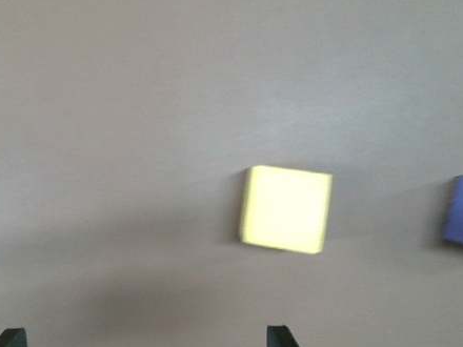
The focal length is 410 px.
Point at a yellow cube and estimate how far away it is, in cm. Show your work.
Position in the image: (285, 205)
Opposite edges: (244, 203), (326, 214)
Apparent size = √((326 - 244)² + (214 - 203)²) = 83 px
Physical size ≈ 6.3 cm
Distance from the camera = focal length × physical size / apparent size = 410 × 6.3 / 83 = 31.1 cm
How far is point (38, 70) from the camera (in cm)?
39.8
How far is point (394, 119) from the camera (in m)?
0.36
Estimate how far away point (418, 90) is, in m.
0.36
